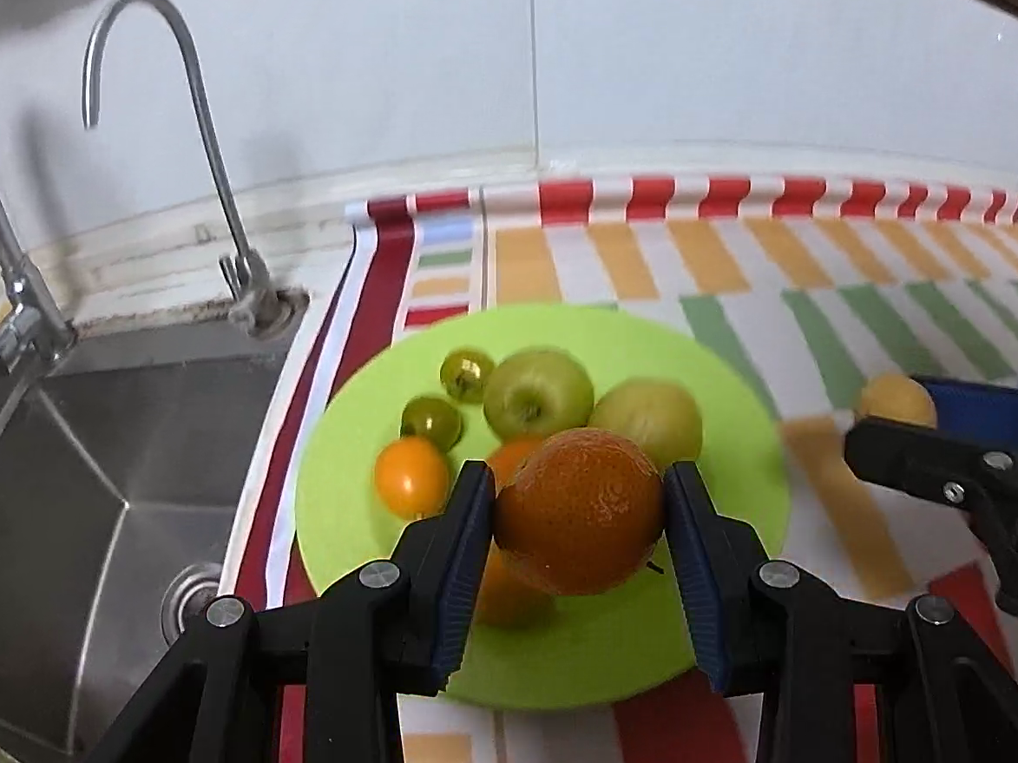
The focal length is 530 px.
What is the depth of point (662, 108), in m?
0.398
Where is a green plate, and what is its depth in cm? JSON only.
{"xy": [696, 357], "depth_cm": 27.8}
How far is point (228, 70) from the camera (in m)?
0.314
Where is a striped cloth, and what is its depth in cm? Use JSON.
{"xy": [844, 288], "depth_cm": 36.4}
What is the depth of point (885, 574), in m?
0.194
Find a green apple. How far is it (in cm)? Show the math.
Pixel: (536, 391)
Edges: (482, 410), (589, 375)
Span in pixels = sqrt((589 - 482)**2 + (410 - 375)**2) = 113 px
Physical span ~ 4.9 cm
Depth = focal length * physical span / span in pixels = 530 * 4.9 / 113 = 23.0 cm
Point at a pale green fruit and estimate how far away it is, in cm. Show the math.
Pixel: (654, 413)
Edges: (610, 390), (701, 448)
Span in pixels = sqrt((701 - 610)**2 + (448 - 390)**2) = 108 px
Physical span ~ 4.5 cm
Depth = focal length * physical span / span in pixels = 530 * 4.5 / 108 = 22.1 cm
